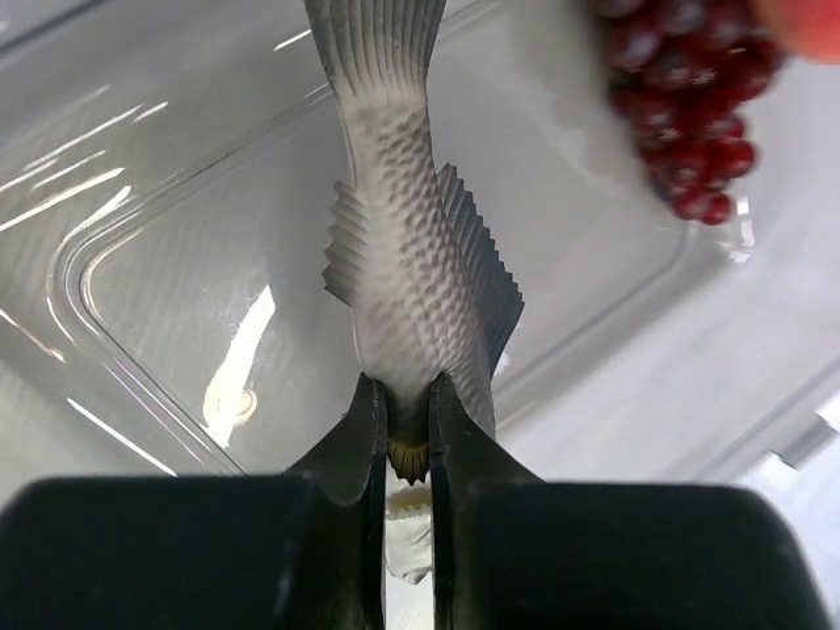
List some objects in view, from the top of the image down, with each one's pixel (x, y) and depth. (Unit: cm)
1. red round fruit: [637, 40], 20.4 cm
2. red round fruit: [776, 57], 21.4 cm
3. red round fruit: [675, 66], 21.0 cm
4. red grape bunch: [681, 71], 21.1 cm
5. red round fruit: [751, 72], 21.6 cm
6. red round fruit: [706, 72], 22.0 cm
7. red round fruit: [621, 100], 24.1 cm
8. red round fruit: [652, 110], 22.8 cm
9. red round fruit: [706, 118], 23.0 cm
10. red round fruit: [736, 125], 24.4 cm
11. red round fruit: [733, 158], 25.4 cm
12. red round fruit: [684, 164], 24.7 cm
13. clear plastic container: [168, 171], 19.4 cm
14. red round fruit: [714, 183], 25.6 cm
15. red round fruit: [691, 205], 27.9 cm
16. red round fruit: [719, 206], 29.0 cm

